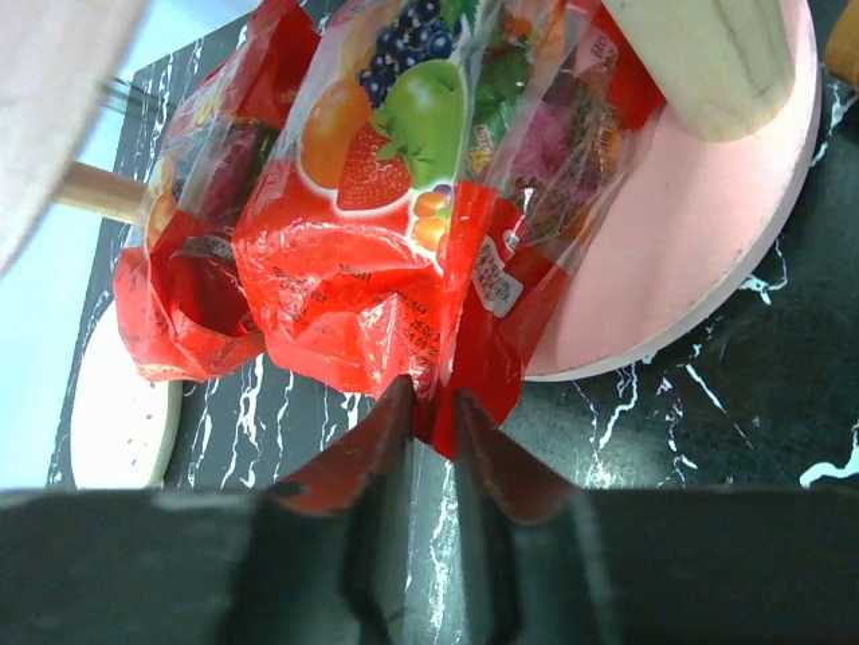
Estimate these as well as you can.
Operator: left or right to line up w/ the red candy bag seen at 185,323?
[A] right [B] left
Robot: [B]
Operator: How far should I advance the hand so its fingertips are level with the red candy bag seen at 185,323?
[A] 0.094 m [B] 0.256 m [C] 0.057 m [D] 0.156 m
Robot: [C]
